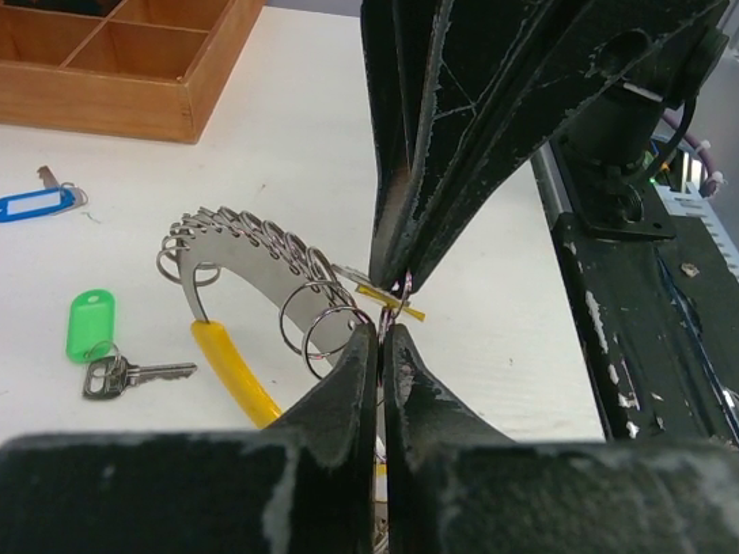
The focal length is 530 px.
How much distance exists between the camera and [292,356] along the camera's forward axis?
28.5 cm

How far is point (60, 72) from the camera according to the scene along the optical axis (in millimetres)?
361

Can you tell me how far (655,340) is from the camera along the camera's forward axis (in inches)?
12.23

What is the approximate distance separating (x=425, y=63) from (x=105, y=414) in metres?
0.23

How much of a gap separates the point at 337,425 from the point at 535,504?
0.05 meters

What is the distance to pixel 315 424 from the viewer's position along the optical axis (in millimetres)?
82

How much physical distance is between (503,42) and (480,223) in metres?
0.29

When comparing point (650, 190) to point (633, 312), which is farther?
point (650, 190)

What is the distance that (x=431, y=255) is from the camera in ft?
0.42

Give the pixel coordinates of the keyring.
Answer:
(192, 300)

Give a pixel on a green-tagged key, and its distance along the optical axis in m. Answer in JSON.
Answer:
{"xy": [90, 327], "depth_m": 0.283}

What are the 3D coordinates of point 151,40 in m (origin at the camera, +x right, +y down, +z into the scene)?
(-0.177, -0.193, 0.431)

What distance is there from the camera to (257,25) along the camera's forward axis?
0.55 meters

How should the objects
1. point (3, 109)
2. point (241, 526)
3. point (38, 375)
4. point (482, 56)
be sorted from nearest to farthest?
point (241, 526) → point (482, 56) → point (38, 375) → point (3, 109)

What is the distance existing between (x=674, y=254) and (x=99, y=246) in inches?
14.92

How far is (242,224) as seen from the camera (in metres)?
0.17

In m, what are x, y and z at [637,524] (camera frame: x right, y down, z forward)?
(0.016, 0.014, 0.030)

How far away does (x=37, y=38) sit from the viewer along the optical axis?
0.43 m

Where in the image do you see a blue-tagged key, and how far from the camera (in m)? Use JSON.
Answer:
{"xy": [29, 201], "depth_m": 0.343}

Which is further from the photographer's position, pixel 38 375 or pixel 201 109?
pixel 201 109
